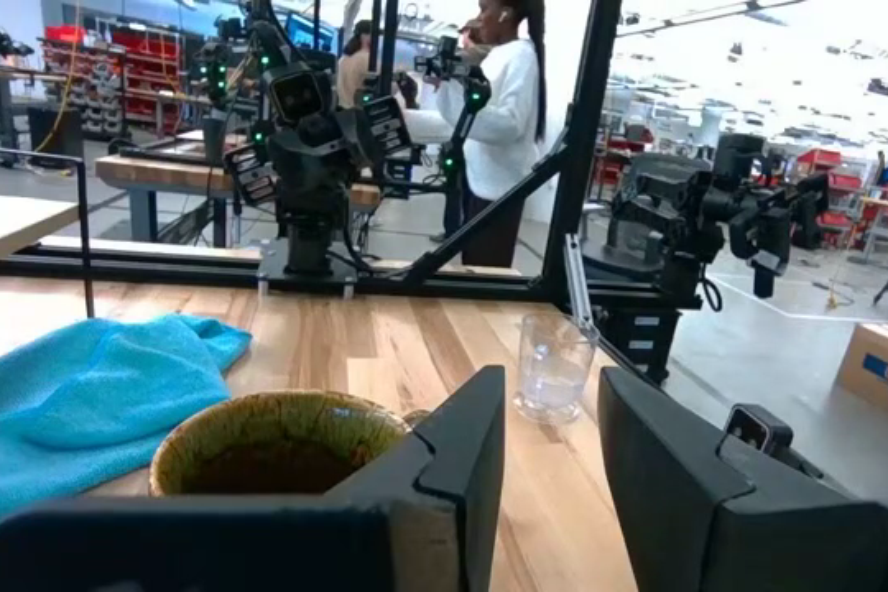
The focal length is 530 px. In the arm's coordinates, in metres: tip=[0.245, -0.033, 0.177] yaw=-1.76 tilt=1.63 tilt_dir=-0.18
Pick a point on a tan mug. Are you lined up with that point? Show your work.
Tan mug: at (272, 443)
Going straight down, the gripper lands: below the picture
Gap right in the picture ≈ -0.113 m
Gap up in the picture ≈ 0.125 m
Picture right, in the arm's axes = (cos(yaw), sin(yaw)) = (cos(-1.76), sin(-1.76)) = (-0.188, -0.982)
Picture up, in the arm's axes = (-sin(yaw), cos(yaw)) = (0.982, -0.188)
Move = gap right × picture right + gap up × picture up = -0.113 × (-0.188, -0.982) + 0.125 × (0.982, -0.188) = (0.144, 0.087) m
Goal = tip + move = (0.245, -0.033) + (0.144, 0.087) = (0.389, 0.054) m
Length of the move = √(0.144² + 0.087²) = 0.168 m
Lined up (within 0.02 m)? 0.168 ≥ 0.02, so no
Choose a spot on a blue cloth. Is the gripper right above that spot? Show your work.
Blue cloth: at (89, 393)
Going straight down, the gripper lands: below the picture
Gap right in the picture ≈ -0.291 m
Gap up in the picture ≈ 0.239 m
Picture right, in the arm's axes = (cos(yaw), sin(yaw)) = (cos(-1.76), sin(-1.76)) = (-0.188, -0.982)
Picture up, in the arm's axes = (-sin(yaw), cos(yaw)) = (0.982, -0.188)
Move = gap right × picture right + gap up × picture up = -0.291 × (-0.188, -0.982) + 0.239 × (0.982, -0.188) = (0.289, 0.241) m
Goal = tip + move = (0.245, -0.033) + (0.289, 0.241) = (0.534, 0.208) m
Length of the move = √(0.289² + 0.241²) = 0.376 m
Lined up (within 0.02 m)? 0.376 ≥ 0.02, so no
